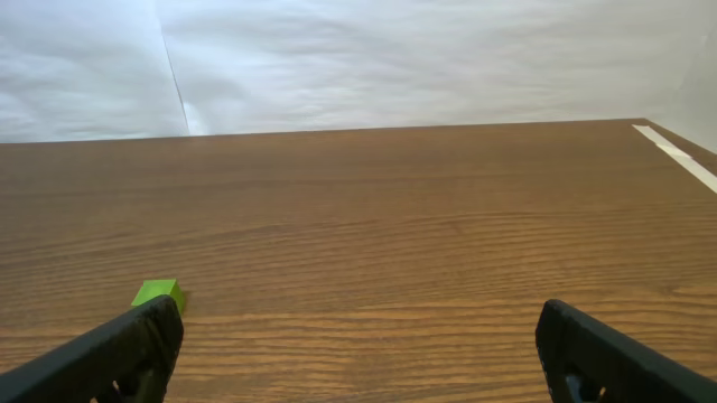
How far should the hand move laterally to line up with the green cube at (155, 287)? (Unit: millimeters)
172 millimeters to the left.
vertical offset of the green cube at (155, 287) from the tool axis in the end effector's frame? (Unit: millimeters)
131 millimeters down.
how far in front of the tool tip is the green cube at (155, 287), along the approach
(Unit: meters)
0.159 meters.
